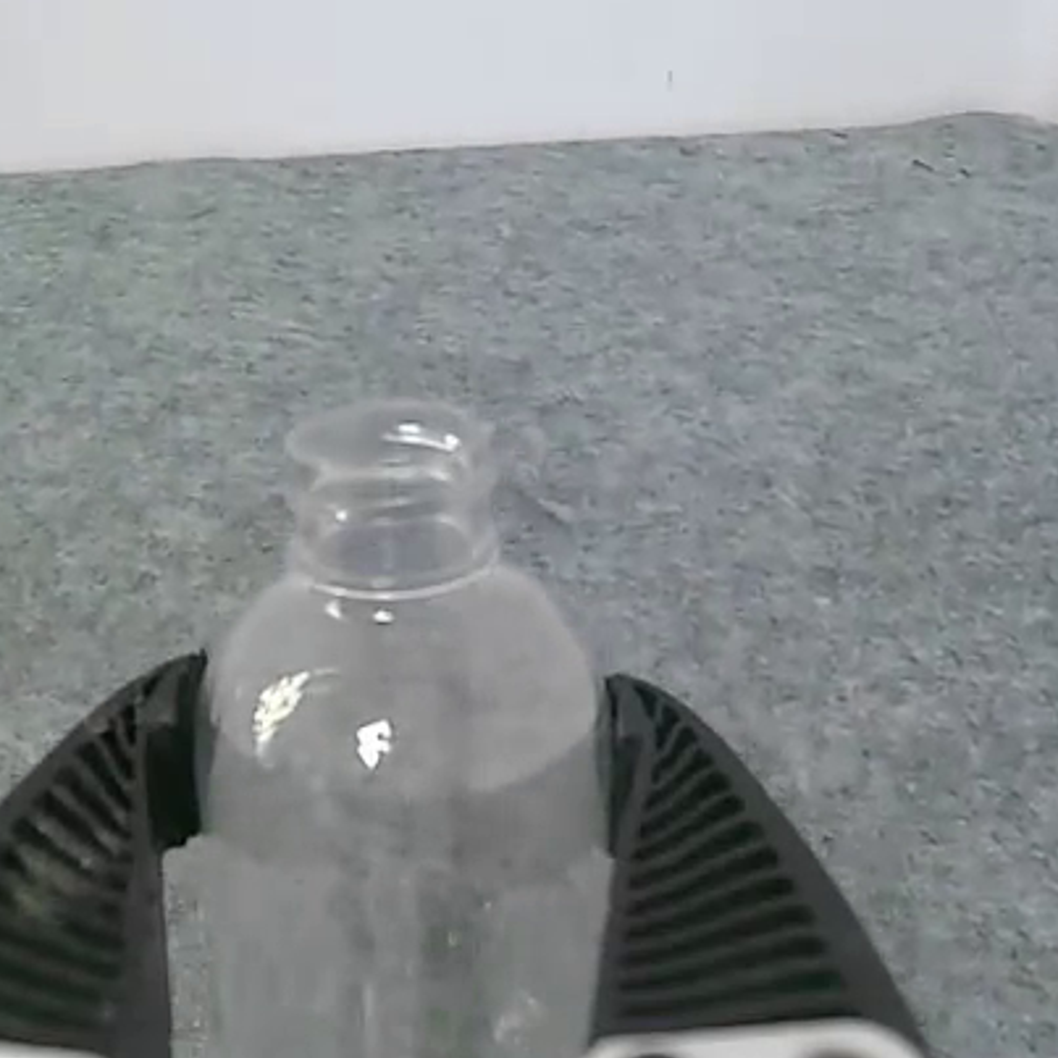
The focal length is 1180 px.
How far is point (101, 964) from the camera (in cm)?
8.7
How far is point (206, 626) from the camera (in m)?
0.279
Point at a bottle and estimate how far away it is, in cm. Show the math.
Position in the image: (405, 736)
Opposite edges: (200, 745), (602, 745)
Span in pixels = 602 - 200 = 402 px
Actual span: about 4.1 cm
Distance = focal length * actual span / span in pixels = 1180 * 4.1 / 402 = 12.0 cm
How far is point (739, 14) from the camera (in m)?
0.458
